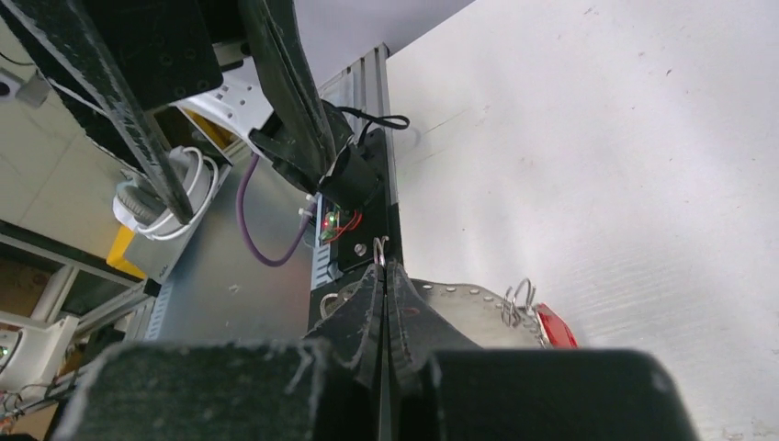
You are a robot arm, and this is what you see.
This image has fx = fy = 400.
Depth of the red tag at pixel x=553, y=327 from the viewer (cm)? 27.4 cm
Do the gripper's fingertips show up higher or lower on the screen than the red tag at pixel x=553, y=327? higher
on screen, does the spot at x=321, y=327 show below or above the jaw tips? below
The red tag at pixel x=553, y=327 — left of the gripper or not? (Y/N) N
